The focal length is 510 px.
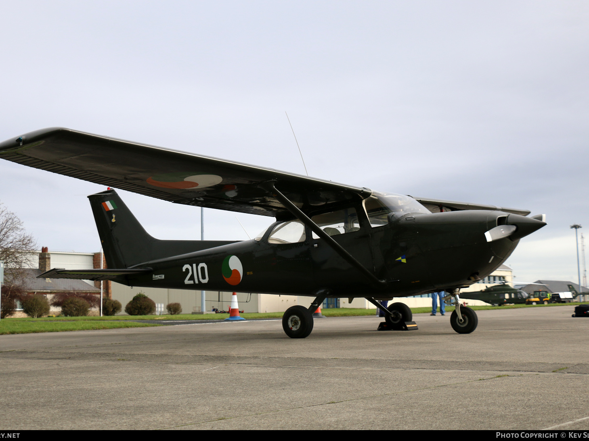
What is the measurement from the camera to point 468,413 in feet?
8.89

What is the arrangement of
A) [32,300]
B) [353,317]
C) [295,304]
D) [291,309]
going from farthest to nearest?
1. [295,304]
2. [32,300]
3. [353,317]
4. [291,309]

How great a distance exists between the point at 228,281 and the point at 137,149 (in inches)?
175

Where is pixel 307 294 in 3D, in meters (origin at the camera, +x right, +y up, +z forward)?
(0.26, -1.44, 9.98)

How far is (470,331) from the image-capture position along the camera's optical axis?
29.7 ft

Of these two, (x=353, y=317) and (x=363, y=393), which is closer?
(x=363, y=393)

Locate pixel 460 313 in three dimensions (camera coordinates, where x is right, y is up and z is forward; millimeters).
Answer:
(2942, -1647, 9085)

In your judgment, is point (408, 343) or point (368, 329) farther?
point (368, 329)

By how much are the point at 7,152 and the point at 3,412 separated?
4.18m

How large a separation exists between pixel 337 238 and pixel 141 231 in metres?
5.77

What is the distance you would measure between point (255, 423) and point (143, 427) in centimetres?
56

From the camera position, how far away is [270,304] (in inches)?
1849

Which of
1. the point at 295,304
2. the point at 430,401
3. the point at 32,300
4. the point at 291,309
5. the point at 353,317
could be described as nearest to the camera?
the point at 430,401

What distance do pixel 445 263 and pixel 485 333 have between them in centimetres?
175

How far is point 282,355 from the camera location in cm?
618

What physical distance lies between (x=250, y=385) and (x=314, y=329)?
8335mm

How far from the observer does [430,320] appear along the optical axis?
16.0 metres

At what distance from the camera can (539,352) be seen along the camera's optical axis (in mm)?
5685

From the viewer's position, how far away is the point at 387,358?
5451 mm

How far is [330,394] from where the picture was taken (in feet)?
11.2

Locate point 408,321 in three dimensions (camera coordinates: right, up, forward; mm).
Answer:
(2374, -2111, 10652)

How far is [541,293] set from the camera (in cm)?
5454
